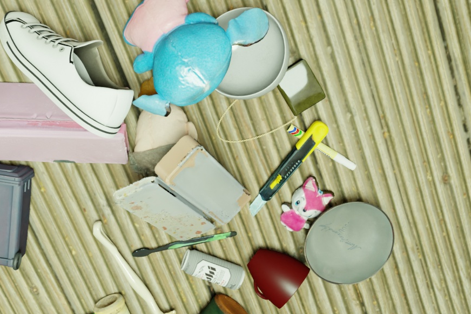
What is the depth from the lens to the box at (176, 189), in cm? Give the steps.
Edge pixels: (161, 158), (226, 224)
Physical span across the view ~ 14.3 cm
Span in pixels = sqrt((226 - 161)**2 + (224 - 158)**2) = 93 px
Focal length ~ 500 px
Distance from the camera = focal length * physical span / span in pixels = 500 * 14.3 / 93 = 76.9 cm
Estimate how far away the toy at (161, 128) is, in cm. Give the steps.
Edge pixels: (149, 78), (197, 139)
Physical span across the view ~ 12.4 cm
Span in pixels = sqrt((197 - 149)**2 + (139 - 78)**2) = 78 px
Distance from the camera = focal length * physical span / span in pixels = 500 * 12.4 / 78 = 79.5 cm
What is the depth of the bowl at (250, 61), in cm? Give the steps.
Edge pixels: (252, 8), (252, 98)
Physical span across the view ~ 13.8 cm
Span in pixels = 98 - 8 = 90 px
Distance from the camera = focal length * physical span / span in pixels = 500 * 13.8 / 90 = 76.7 cm
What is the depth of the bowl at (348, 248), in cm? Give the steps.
Edge pixels: (304, 242), (394, 242)
Physical span across the view ~ 15.3 cm
Span in pixels = 394 - 304 = 90 px
Distance from the camera = focal length * physical span / span in pixels = 500 * 15.3 / 90 = 85.0 cm
